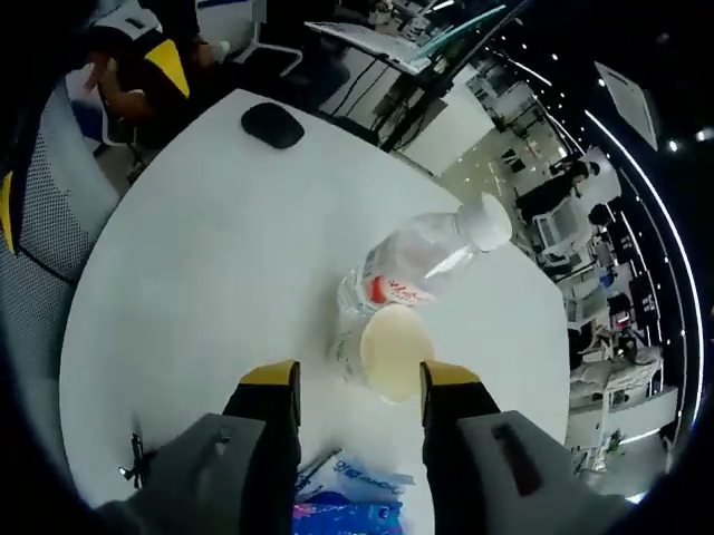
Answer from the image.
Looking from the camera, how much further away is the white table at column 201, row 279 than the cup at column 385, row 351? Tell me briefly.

It's 2.6 cm farther away.

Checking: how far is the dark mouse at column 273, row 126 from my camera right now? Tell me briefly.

The depth is 26.9 cm.

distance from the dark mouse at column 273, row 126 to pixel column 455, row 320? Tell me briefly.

~37.8 cm

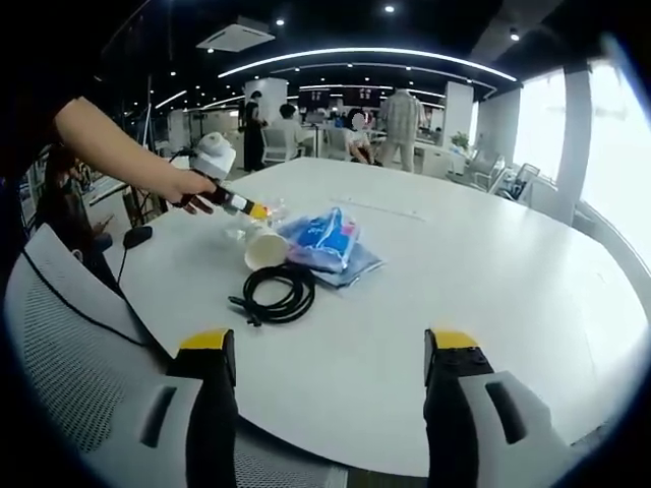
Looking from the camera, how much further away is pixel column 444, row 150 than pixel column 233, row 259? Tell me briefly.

It's 220.4 cm farther away.

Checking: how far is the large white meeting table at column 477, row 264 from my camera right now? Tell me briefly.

The depth is 37.9 cm.

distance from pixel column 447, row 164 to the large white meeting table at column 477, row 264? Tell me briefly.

~287.9 cm

